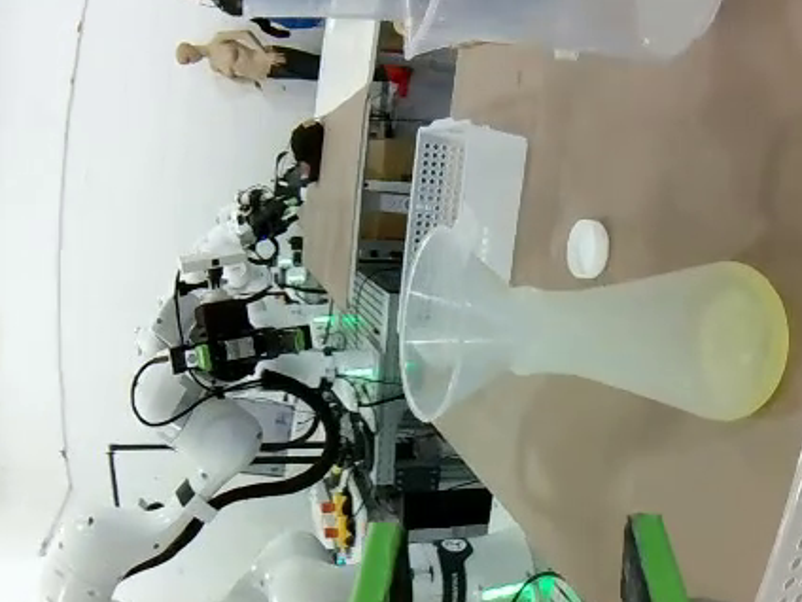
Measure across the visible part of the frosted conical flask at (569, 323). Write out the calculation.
Real size ≈ 23.1 cm
Edge pixels: (400, 323), (785, 323)
Size in pixels = 785 − 400 = 385 px
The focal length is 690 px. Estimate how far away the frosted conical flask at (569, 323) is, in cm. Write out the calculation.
Distance from the camera = focal length × real size ÷ size in pixels = 690 × 23.1 ÷ 385 = 41.4 cm
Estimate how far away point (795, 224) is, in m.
0.393
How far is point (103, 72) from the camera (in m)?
3.778
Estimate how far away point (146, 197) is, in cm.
419.2
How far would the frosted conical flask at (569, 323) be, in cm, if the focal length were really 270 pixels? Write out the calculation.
Distance from the camera = focal length × real size ÷ size in pixels = 270 × 23.1 ÷ 385 = 16.2 cm
